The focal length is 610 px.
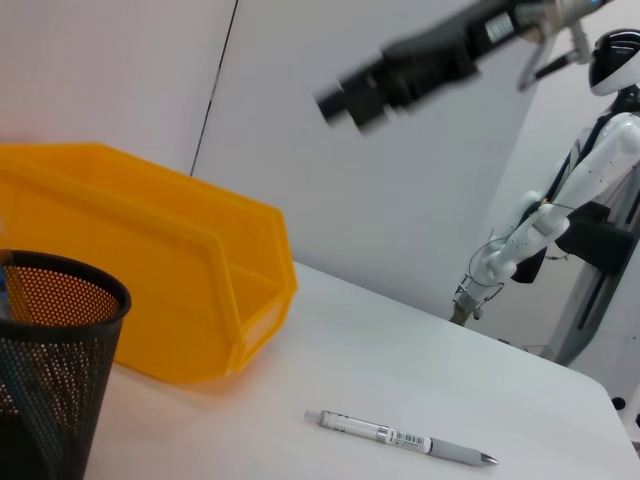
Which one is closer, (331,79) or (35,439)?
(35,439)

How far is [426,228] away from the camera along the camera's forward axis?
0.79 metres

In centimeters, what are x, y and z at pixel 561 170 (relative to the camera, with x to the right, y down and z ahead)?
(86.2, -25.1, 213.5)

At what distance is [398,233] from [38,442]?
591 millimetres

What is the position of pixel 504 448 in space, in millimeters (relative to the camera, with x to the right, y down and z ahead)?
(153, 165, 493)

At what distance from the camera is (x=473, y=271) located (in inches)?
76.82

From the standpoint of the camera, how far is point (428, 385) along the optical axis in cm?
56.2

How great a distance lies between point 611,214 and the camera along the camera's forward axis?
1.90 m

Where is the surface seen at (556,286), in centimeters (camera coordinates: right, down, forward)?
(91.3, 16.5, 230.7)

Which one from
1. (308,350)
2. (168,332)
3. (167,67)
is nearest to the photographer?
(168,332)

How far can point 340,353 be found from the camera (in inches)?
22.41

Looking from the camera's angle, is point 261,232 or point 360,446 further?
point 261,232

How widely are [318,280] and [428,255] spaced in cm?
15.3

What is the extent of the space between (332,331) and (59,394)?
37.0 cm

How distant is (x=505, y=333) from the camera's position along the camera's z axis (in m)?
2.38

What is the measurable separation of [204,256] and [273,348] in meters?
0.17

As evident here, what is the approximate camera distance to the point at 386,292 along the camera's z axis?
821 mm

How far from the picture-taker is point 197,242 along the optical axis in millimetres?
385

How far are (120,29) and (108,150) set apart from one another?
0.459 feet

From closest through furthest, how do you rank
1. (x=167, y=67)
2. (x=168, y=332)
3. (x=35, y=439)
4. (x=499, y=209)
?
(x=35, y=439), (x=168, y=332), (x=167, y=67), (x=499, y=209)

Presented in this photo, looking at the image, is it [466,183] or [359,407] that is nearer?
[359,407]

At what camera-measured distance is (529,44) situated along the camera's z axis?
727 millimetres

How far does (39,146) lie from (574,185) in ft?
5.24
